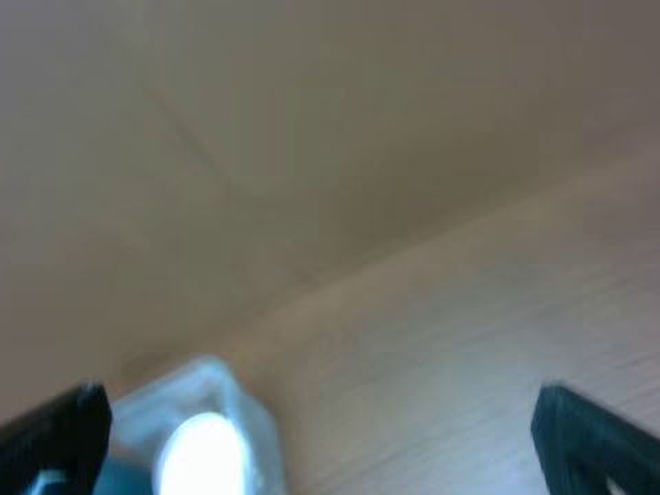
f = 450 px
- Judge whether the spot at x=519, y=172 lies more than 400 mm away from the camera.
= yep
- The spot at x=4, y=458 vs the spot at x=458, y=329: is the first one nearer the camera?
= yep
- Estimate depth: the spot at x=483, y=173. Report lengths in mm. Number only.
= 591
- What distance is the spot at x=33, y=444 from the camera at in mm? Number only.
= 70
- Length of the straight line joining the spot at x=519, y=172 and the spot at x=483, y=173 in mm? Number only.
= 54
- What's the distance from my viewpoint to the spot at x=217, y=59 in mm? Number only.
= 392
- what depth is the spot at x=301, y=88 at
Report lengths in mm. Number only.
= 437
